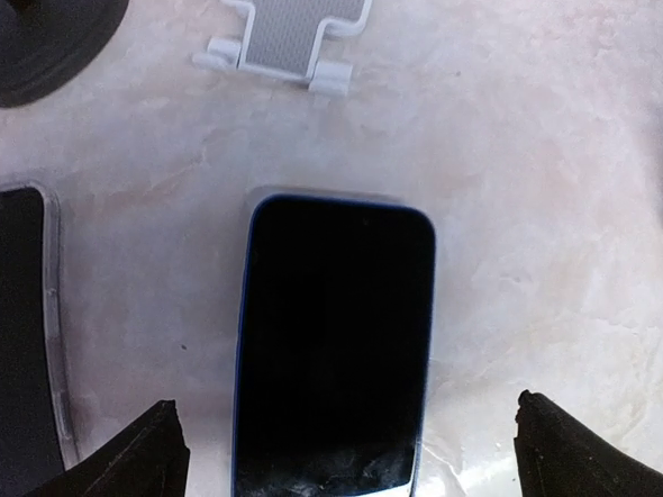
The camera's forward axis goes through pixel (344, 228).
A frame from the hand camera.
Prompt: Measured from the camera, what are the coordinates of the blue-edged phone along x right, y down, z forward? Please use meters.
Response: (-0.004, 0.045, 0.139)

